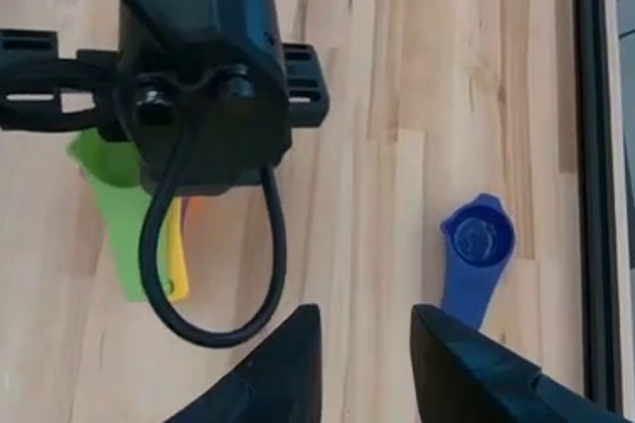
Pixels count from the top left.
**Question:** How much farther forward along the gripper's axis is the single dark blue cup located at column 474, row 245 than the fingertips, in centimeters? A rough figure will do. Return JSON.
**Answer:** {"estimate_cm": 32}

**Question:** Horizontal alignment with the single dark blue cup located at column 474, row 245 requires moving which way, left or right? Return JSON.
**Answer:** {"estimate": "right"}

